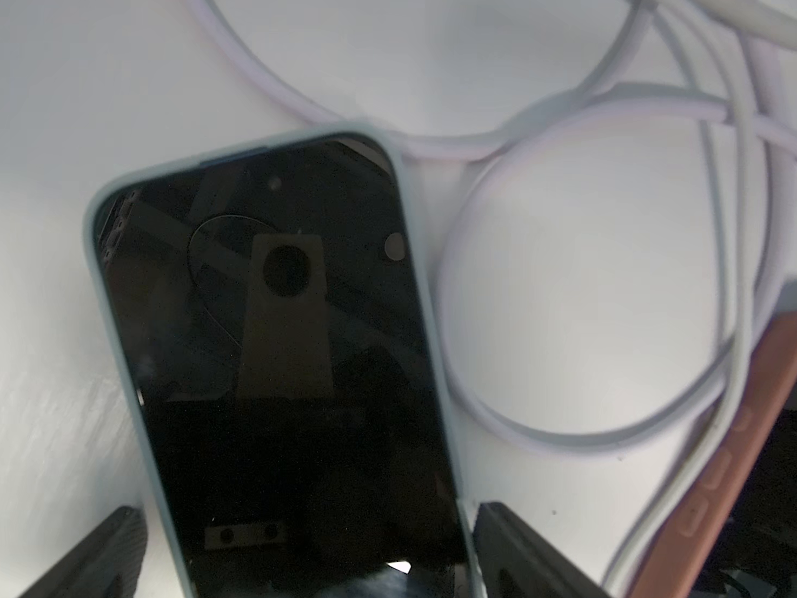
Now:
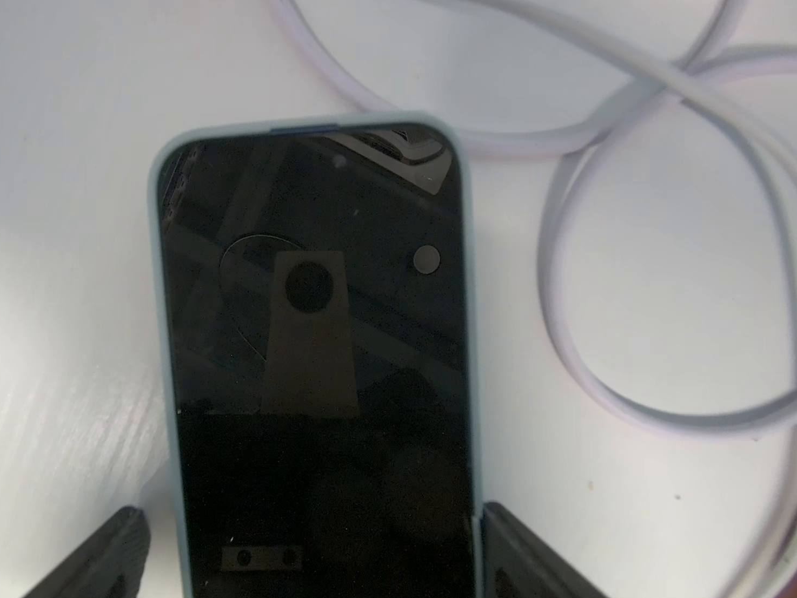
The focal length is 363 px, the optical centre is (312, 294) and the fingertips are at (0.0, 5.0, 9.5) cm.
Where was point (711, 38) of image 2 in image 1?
[605, 74]
